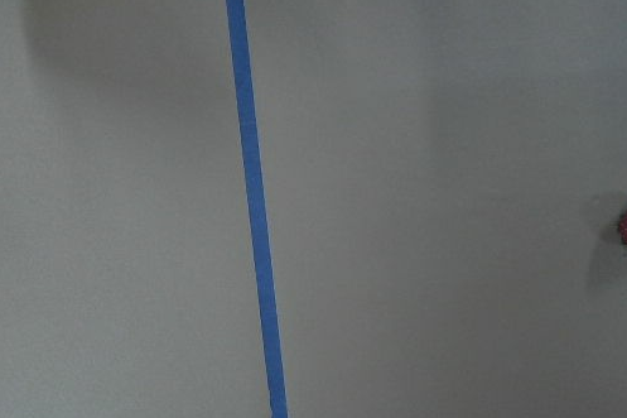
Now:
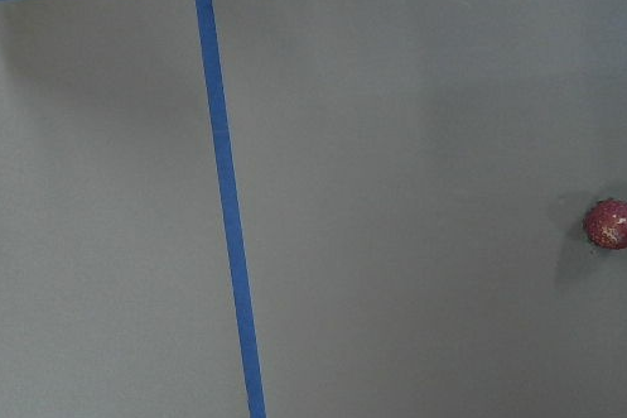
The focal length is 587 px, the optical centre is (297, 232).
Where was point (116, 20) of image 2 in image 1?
[143, 6]
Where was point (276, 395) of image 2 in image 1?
[299, 394]
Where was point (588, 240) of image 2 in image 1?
[622, 243]
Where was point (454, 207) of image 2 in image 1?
[486, 206]
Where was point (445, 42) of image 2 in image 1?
[482, 35]
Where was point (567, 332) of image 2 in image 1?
[596, 337]
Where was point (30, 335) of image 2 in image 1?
[50, 328]
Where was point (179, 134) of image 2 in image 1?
[205, 125]
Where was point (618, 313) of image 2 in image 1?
out of view
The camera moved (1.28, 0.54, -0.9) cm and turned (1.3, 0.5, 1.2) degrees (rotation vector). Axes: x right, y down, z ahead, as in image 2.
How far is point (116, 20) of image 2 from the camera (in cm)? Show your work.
Match in image 1: (143, 6)
Lens distortion: small
Corrected for the turn = (143, 6) rotated by (-1.3, -0.5, -1.2) degrees = (134, 24)
Parallax in x = 134 - 116 = 18 px
Pixels from centre = 134 - 297 = -163 px
Depth = (focal length * move right - pixels from centre * move ahead) / parallax = (587 * 1.28 - (-163) * (-0.9)) / 18 = (751.36 - 146.7) / 18 = 604.66 / 18 = 33.6 cm
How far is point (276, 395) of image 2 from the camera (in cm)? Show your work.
Match in image 1: (299, 394)
Lens distortion: small
Corrected for the turn = (299, 394) rotated by (-1.3, -0.5, -1.2) degrees = (297, 408)
Parallax in x = 297 - 276 = 21 px
Pixels from centre = 297 - 297 = 0 px
Depth = (focal length * move right - pixels from centre * move ahead) / parallax = (587 * 1.28 - 0 * (-0.9)) / 21 = (751.36 - 0) / 21 = 751.36 / 21 = 35.8 cm
